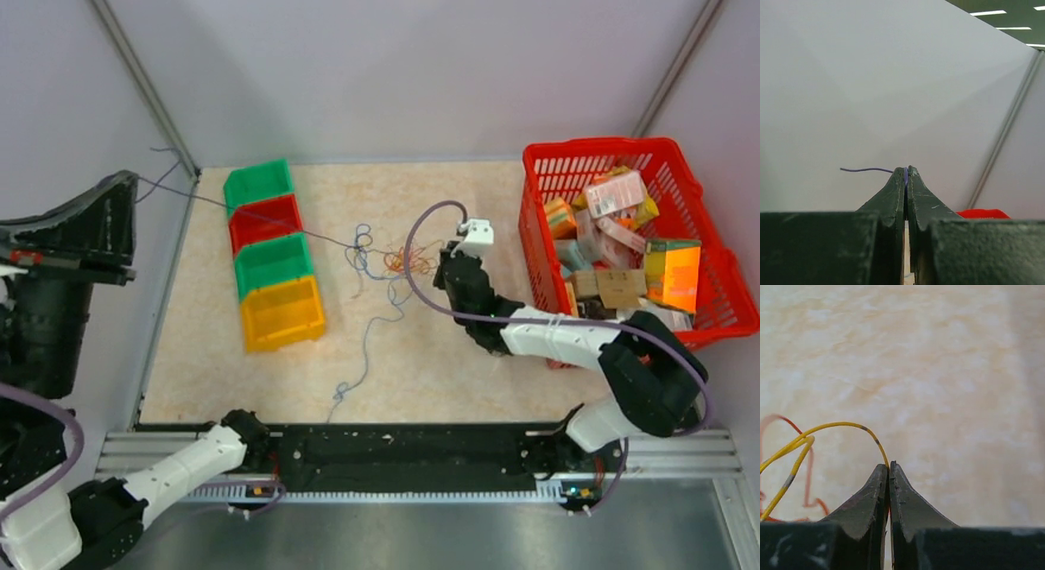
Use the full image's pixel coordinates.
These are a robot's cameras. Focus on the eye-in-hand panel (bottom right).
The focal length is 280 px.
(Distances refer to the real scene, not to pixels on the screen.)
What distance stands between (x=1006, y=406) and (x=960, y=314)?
0.485 feet

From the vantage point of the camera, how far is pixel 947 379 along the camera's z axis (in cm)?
33.0

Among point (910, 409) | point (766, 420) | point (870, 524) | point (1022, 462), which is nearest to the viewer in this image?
point (870, 524)

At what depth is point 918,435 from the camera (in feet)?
1.006

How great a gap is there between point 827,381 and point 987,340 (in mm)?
208

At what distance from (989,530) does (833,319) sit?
0.432 metres

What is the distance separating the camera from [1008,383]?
312 millimetres

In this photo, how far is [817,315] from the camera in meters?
0.424

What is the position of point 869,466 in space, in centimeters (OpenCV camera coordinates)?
(-3.6, 4.3, 30.1)

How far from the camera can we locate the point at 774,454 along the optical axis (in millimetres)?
324

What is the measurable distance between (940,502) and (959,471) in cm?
3.7

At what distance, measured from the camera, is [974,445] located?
0.949 ft

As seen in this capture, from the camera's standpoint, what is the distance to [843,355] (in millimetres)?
378

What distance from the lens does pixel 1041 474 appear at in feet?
0.868

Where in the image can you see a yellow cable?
(821,427)

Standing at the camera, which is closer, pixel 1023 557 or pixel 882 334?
pixel 1023 557

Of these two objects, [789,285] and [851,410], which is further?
[789,285]

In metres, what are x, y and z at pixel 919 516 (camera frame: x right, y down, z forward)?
(0.005, 0.026, 0.080)
